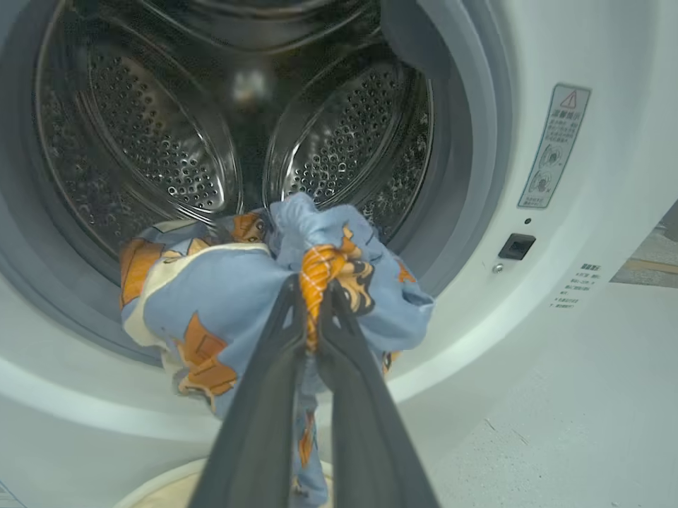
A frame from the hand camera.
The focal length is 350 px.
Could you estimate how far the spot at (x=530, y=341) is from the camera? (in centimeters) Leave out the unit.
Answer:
33.6
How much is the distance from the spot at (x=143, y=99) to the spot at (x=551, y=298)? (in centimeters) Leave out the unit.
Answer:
52.5
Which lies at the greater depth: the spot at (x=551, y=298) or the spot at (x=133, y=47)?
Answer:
spot at (x=133, y=47)
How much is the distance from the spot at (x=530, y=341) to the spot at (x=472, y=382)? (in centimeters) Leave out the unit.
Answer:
7.3
